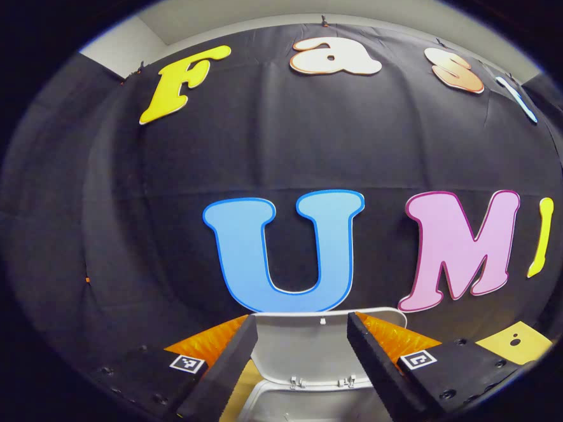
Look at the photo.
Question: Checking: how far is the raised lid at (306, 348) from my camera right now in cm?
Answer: 19.6 centimetres

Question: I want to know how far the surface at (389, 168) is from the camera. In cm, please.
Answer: 35.8 centimetres

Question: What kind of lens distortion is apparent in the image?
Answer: Wide-angle fisheye distortion

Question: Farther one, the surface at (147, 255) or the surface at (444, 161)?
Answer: The surface at (147, 255)

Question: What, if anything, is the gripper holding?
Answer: Nothing visible

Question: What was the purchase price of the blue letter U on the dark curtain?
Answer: The price of the letter cannot be determined from the photo.

